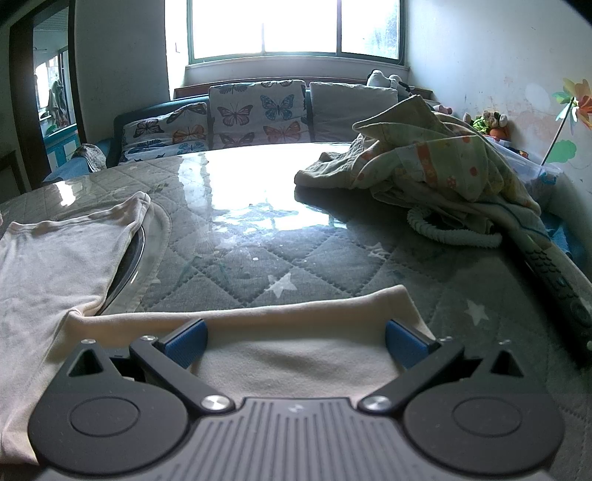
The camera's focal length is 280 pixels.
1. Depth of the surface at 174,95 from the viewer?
about 1.649 m
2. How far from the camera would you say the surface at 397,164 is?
about 0.243 m
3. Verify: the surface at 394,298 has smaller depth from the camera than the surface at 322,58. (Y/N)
Y
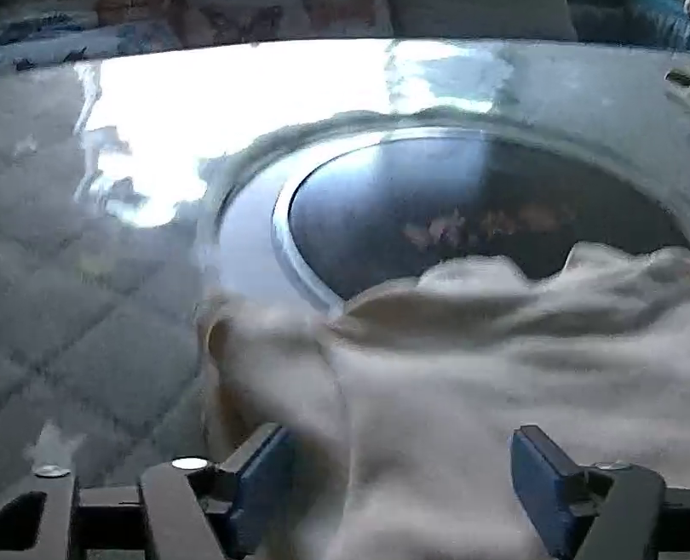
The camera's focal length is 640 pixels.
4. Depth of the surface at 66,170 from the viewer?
about 0.352 m
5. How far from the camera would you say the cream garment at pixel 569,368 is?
about 0.206 m
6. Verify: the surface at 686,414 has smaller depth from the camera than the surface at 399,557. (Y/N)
N
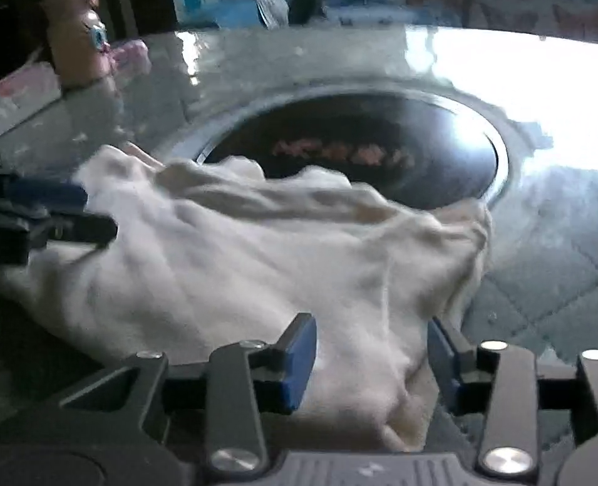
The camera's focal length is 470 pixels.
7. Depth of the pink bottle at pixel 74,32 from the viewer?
about 0.551 m
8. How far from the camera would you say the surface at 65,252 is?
about 0.250 m
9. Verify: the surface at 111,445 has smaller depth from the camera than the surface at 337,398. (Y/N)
Y
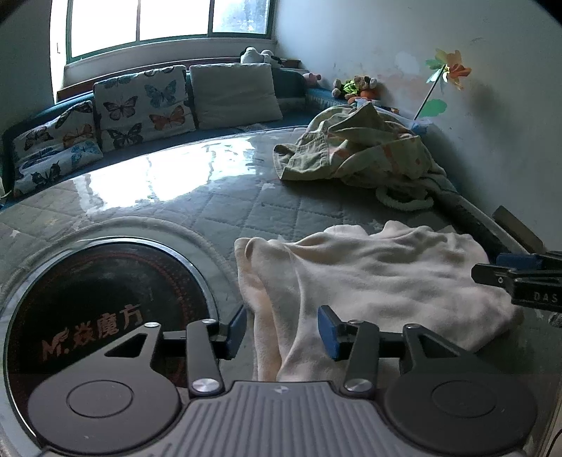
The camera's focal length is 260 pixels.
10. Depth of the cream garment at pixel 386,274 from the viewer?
about 0.217 m
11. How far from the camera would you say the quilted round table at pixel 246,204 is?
about 0.319 m
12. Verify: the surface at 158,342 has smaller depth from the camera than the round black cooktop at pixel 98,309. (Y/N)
Y
